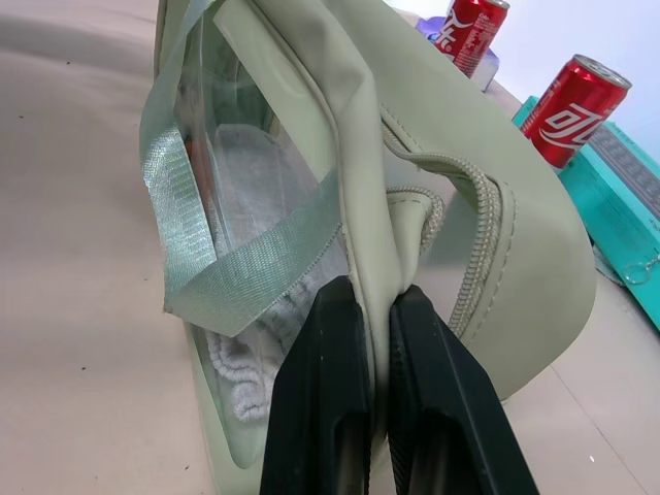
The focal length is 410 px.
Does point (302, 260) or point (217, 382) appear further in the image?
point (217, 382)

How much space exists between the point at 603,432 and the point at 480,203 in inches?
9.83

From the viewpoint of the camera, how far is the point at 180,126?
190 mm

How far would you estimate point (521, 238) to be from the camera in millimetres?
90

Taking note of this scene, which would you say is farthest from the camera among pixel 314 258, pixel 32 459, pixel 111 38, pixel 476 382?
pixel 111 38

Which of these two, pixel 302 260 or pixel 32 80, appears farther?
pixel 32 80

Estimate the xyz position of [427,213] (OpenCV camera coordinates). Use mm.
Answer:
(23, -8, 93)

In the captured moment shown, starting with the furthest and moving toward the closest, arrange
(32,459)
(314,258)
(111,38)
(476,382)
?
(111,38), (32,459), (314,258), (476,382)

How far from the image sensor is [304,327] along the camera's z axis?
74mm

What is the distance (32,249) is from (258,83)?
17.0cm

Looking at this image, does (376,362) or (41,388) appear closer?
(376,362)

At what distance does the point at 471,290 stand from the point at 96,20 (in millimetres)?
474

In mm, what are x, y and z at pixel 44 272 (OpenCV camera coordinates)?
(-147, 13, 210)

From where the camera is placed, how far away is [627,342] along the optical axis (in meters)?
0.324

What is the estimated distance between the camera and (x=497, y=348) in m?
0.100

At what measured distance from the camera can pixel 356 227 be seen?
0.271 ft

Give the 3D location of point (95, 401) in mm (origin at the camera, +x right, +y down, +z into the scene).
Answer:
(-102, 68, 177)

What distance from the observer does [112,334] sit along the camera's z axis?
200 millimetres

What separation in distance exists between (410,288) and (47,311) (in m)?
0.192

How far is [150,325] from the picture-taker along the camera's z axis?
20.9cm

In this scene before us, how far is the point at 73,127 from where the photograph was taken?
0.952 ft

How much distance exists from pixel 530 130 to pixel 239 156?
286 millimetres

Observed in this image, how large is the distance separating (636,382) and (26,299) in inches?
15.51
